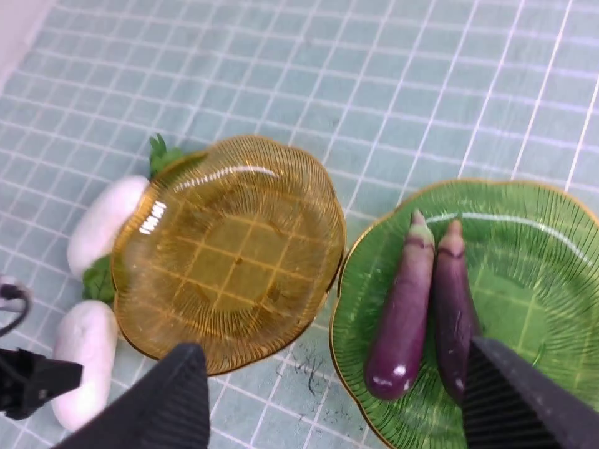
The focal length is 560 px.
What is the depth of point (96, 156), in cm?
71.0
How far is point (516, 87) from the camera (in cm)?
57.4
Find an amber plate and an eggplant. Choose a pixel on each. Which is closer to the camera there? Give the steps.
Amber plate: at (229, 244), depth ≈ 59.9 cm
Eggplant: at (395, 350), depth ≈ 45.7 cm
Depths: 45.7 < 59.9
Closer: eggplant
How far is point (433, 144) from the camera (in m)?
0.58
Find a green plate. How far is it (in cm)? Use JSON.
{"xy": [562, 297], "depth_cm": 47.7}
